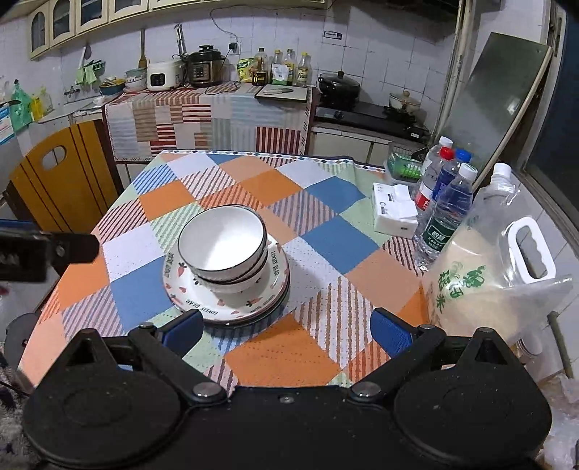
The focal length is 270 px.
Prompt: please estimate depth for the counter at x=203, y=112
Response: 1.345 m

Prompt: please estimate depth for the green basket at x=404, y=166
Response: 0.608 m

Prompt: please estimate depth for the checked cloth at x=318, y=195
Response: 0.647 m

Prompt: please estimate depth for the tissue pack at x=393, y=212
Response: 0.537 m

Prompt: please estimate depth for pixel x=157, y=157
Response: 0.761 m

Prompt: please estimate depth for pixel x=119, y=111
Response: 1.316 m

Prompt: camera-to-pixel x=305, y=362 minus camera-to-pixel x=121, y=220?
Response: -0.187 m

